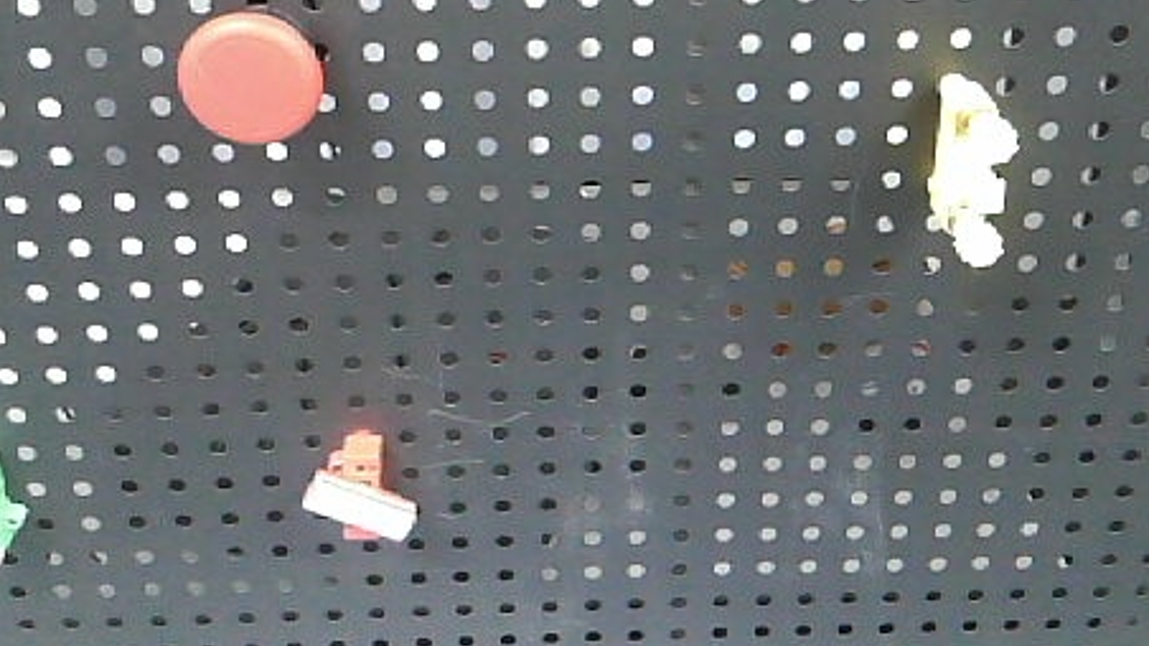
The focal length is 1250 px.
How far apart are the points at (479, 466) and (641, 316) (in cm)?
8.2
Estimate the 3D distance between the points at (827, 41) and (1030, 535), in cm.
21.3
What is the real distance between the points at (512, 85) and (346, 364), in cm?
11.4
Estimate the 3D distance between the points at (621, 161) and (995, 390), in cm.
15.8
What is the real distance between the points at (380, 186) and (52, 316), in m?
0.12
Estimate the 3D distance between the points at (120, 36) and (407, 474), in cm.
17.6
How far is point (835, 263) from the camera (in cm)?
40.6
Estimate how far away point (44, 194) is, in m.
0.38
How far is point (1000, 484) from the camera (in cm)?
44.9
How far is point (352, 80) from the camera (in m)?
0.37
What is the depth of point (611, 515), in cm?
44.7
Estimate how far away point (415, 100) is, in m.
0.37
